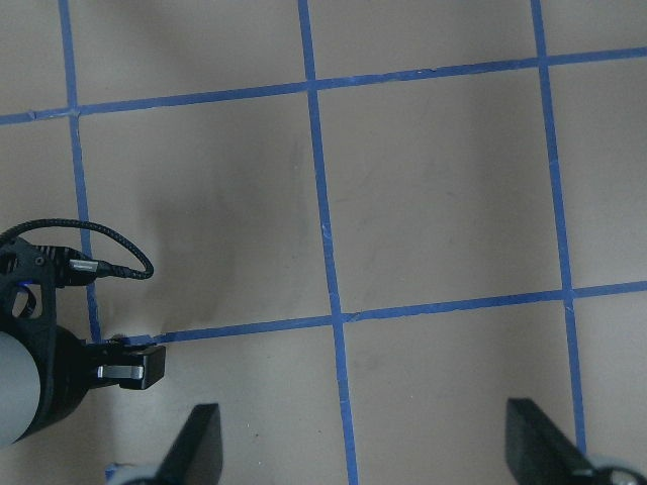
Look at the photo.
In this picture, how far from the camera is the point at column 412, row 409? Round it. about 19 inches
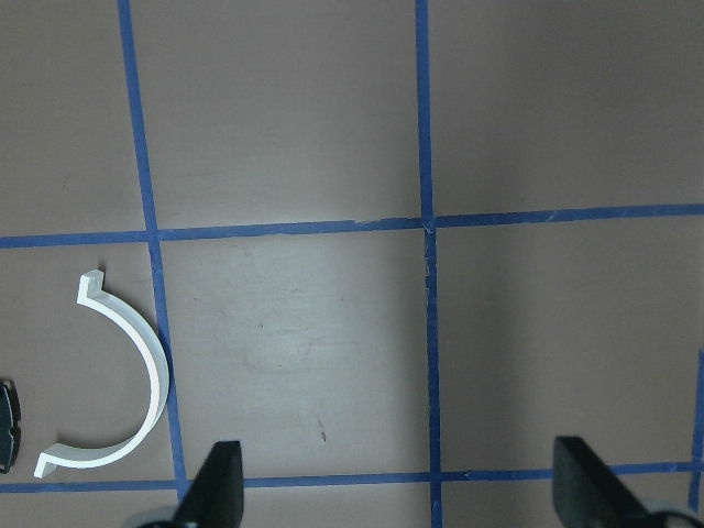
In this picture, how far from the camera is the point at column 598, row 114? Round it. about 16 inches
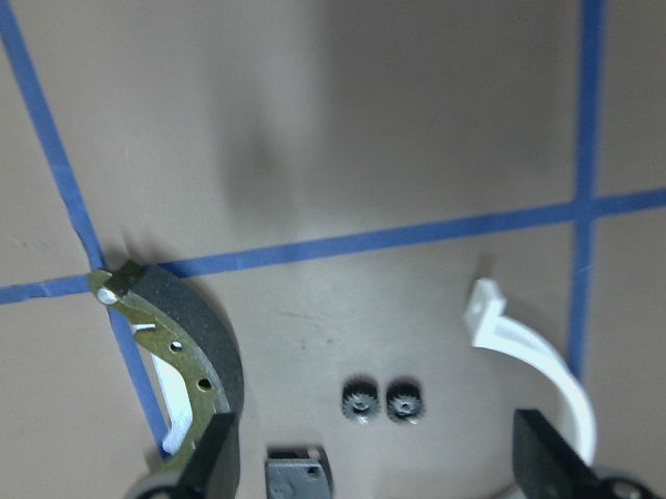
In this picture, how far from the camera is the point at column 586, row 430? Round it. about 10 inches
